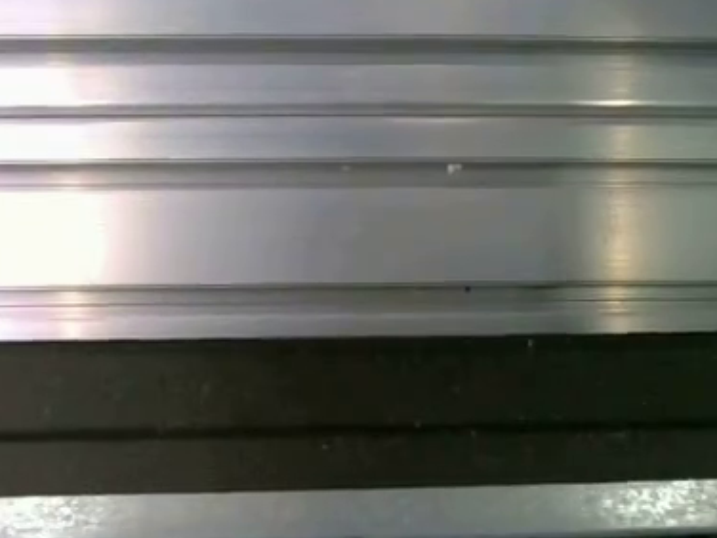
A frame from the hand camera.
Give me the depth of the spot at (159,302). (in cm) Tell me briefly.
Maybe 25.1 centimeters.

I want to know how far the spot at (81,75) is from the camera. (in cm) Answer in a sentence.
I'd say 25.0 centimeters.

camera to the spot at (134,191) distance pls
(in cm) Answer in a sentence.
It's roughly 25.1 centimeters from the lens.

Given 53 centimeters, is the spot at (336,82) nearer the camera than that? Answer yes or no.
Yes

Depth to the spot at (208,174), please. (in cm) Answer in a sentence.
It's roughly 25.0 centimeters from the lens.

